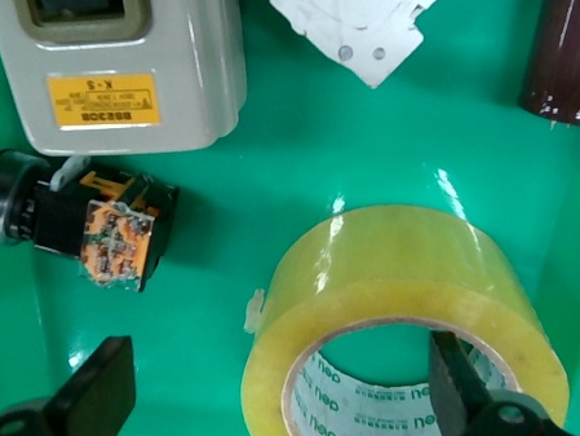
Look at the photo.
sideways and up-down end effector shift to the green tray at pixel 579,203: Right: 107mm, up: 43mm
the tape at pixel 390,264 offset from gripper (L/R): Right: 34mm
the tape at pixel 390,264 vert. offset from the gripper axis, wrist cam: Up: 27mm
